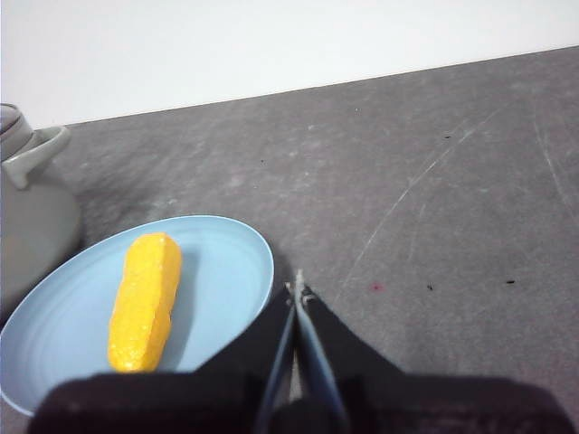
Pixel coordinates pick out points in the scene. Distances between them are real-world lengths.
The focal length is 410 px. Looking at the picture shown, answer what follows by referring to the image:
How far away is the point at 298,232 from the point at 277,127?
0.917 ft

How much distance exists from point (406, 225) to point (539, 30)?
51.1 cm

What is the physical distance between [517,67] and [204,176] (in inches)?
19.52

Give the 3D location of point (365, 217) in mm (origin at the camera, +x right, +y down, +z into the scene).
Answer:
(63, 2, 370)

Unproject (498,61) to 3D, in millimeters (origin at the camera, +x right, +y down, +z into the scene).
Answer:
(325, -248, 659)

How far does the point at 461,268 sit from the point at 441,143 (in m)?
0.21

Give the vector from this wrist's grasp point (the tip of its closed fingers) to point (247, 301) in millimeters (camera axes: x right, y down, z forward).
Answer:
(-36, 38, 168)

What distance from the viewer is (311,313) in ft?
0.35

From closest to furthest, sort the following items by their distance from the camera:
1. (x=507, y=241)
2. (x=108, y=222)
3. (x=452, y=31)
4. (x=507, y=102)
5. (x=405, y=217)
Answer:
1. (x=507, y=241)
2. (x=405, y=217)
3. (x=108, y=222)
4. (x=507, y=102)
5. (x=452, y=31)

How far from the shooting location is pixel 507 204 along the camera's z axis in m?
0.35

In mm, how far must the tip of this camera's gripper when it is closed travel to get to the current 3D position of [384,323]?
151

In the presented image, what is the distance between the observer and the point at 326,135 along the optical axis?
0.55 m

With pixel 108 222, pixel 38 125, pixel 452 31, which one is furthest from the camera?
pixel 38 125

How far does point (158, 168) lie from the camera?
555mm

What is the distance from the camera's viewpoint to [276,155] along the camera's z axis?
0.52 m

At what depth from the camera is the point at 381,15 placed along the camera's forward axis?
2.167 feet

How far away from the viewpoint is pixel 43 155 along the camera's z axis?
32.1cm

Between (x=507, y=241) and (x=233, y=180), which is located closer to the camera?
(x=507, y=241)

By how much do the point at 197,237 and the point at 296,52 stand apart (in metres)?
0.46

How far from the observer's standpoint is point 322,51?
2.308 ft

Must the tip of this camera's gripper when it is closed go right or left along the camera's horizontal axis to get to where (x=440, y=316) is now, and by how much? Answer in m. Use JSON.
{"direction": "right", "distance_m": 0.092}

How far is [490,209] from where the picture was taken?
0.34 meters

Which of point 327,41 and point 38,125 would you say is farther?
point 38,125

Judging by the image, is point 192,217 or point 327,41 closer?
point 192,217

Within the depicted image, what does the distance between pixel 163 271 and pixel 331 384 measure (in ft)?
0.81

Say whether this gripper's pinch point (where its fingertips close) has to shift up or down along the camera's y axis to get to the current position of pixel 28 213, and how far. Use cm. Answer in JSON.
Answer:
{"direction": "up", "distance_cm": 2.7}

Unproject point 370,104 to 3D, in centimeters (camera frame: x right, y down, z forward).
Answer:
(11.0, -16.6, 60.9)
